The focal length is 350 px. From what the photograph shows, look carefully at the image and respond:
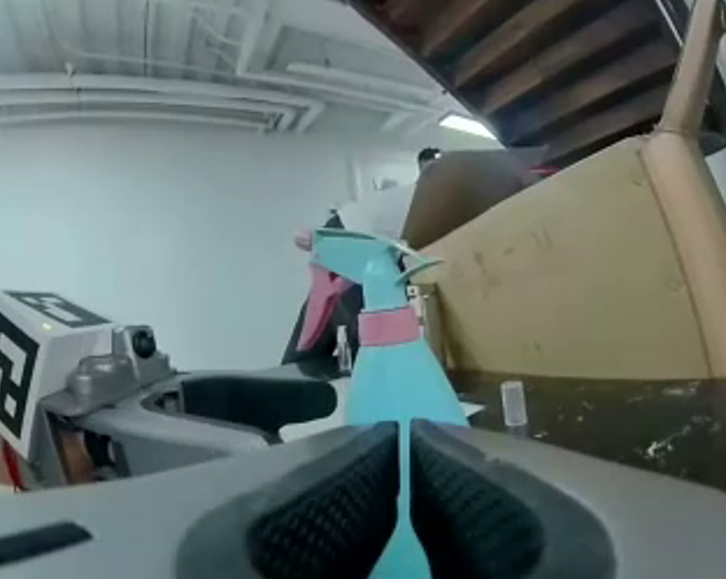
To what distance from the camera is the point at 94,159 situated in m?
2.096

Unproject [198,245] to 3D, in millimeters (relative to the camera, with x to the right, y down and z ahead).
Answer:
(-1182, -302, 2425)

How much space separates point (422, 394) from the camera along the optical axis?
0.161 metres

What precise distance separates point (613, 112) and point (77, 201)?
3.513m

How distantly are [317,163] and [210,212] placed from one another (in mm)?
988

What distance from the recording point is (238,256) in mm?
2550

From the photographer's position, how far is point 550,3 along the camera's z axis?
124.3cm

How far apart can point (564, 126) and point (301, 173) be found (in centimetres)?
203.2

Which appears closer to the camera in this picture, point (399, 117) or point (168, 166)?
point (168, 166)

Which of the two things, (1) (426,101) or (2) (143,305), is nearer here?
(2) (143,305)

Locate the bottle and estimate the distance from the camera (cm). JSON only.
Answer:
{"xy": [382, 336], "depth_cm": 17.0}

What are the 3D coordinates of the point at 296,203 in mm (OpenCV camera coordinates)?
(-544, -691, 2786)

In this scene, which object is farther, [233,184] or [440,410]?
[233,184]

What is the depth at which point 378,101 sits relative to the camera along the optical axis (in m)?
2.563

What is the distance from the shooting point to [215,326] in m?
2.436

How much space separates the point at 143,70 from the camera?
6.851ft

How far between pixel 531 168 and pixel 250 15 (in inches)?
69.51

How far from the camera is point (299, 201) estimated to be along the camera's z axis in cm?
280.0
